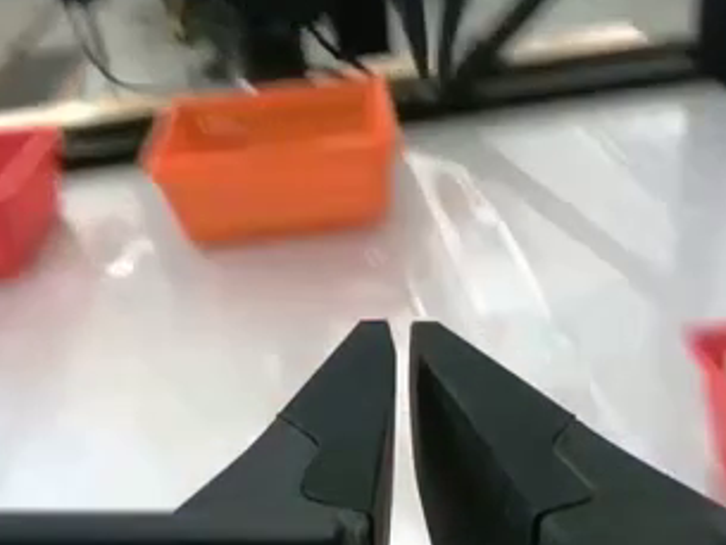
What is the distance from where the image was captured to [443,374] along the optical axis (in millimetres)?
87

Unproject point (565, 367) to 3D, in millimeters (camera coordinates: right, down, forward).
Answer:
(95, 44, 371)

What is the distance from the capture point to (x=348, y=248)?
0.473 metres

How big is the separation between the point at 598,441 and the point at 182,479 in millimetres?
290

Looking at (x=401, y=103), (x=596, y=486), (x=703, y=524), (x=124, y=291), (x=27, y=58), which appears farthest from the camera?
(x=27, y=58)

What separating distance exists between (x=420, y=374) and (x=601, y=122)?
0.536 meters

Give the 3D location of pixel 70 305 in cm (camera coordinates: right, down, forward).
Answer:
(-17.3, 1.9, 45.0)

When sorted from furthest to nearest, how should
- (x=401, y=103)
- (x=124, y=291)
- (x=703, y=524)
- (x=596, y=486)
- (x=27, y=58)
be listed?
(x=27, y=58) → (x=401, y=103) → (x=124, y=291) → (x=596, y=486) → (x=703, y=524)

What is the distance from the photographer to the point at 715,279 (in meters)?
0.413

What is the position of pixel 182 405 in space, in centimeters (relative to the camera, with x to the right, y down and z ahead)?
(-8.7, 6.4, 37.2)

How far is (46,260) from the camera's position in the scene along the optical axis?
494mm

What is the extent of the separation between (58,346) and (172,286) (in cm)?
7.3

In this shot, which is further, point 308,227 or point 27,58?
point 27,58

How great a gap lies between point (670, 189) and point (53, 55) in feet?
10.788

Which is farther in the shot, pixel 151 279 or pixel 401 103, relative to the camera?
pixel 401 103

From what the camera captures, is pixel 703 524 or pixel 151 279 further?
pixel 151 279

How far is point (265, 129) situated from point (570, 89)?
25.6cm

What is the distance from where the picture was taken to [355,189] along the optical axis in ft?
1.531

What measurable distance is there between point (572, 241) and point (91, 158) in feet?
1.256

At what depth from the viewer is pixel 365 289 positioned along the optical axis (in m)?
0.436

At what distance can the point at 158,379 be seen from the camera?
38.8 centimetres

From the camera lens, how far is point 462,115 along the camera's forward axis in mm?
618

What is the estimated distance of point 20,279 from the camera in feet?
1.566
